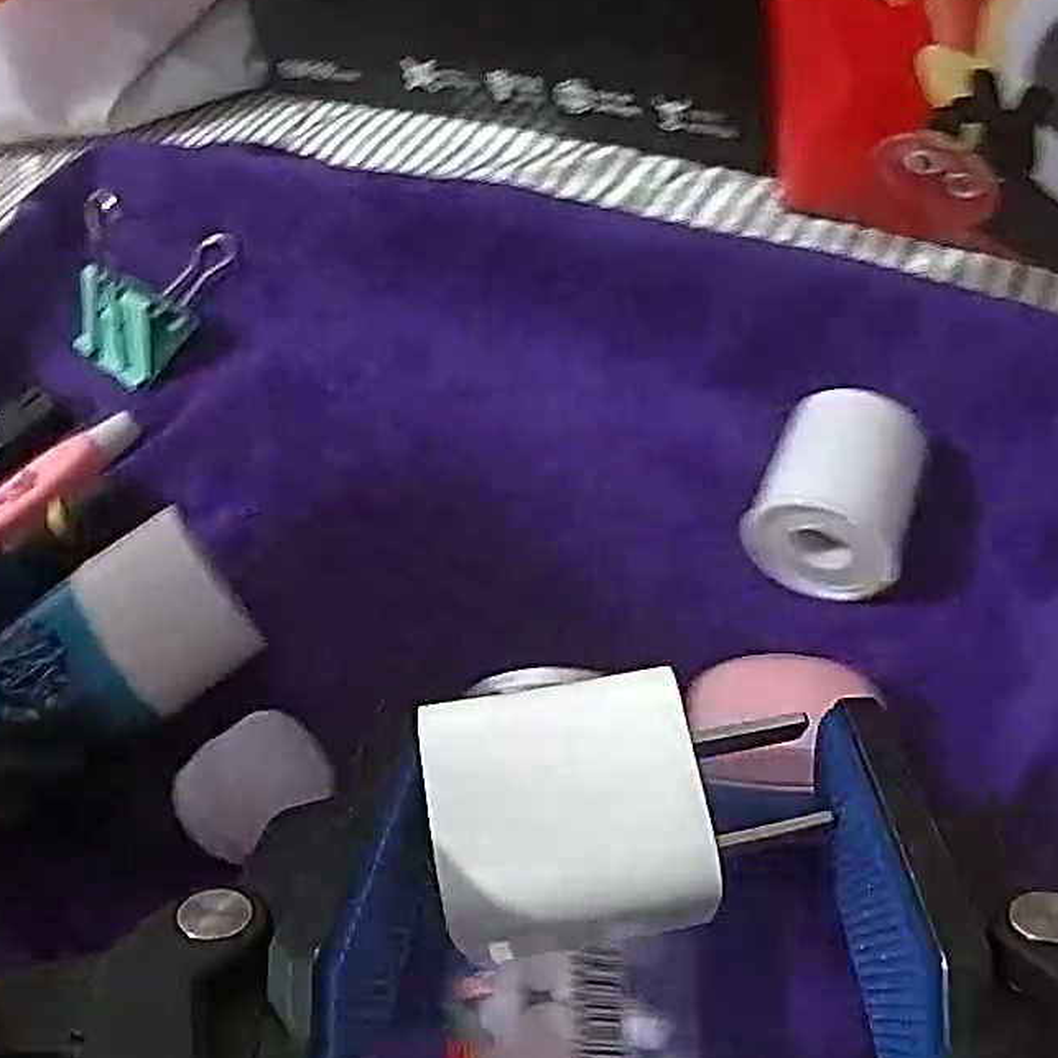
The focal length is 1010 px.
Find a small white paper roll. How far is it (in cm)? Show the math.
Position in the image: (825, 527)
Edge pixels: (809, 596), (856, 389)
Size in pixels = sqrt((856 - 809)**2 + (596 - 389)**2) = 212 px
Actual size ~ 4.2 cm
Depth = focal length * actual size / size in pixels = 1010 * 4.2 / 212 = 20.0 cm
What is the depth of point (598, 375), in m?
0.242
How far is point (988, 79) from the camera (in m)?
0.216
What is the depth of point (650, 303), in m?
0.233
